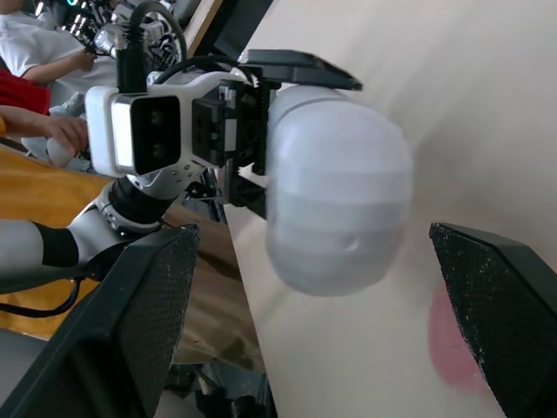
(1) Determine whether the spot at pixel 98,211 is located at a distance greater than 80 centimeters from the camera.
Solution: no
(2) quick q: the spot at pixel 244,164 under 60 centimeters from the cam?
Solution: yes
(3) What distance is there between the spot at pixel 354,106 and the spot at pixel 145,33? Use centimetres.
Solution: 13.8 centimeters
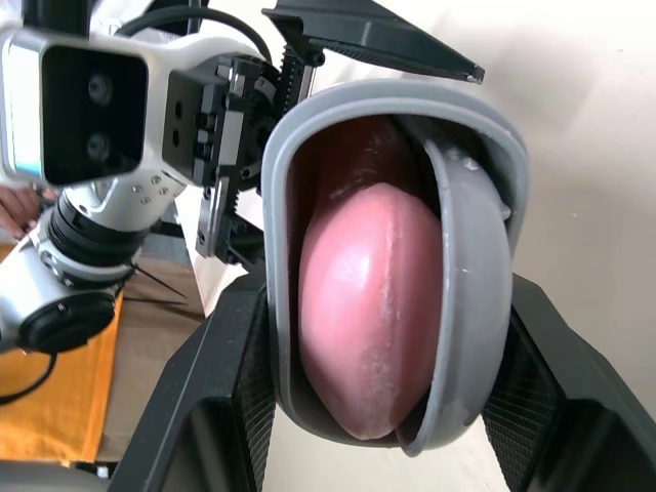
(4) Determine whether the spot at pixel 81,238 is located at a distance greater than 10 centimeters from the camera.
Solution: yes
(5) quick q: the spot at pixel 2,150 under 20 centimeters from the cam?
Solution: yes
(6) What distance is there between the spot at pixel 50,320 and the spot at pixel 81,238? Use centimetres.
Solution: 6.4 centimeters
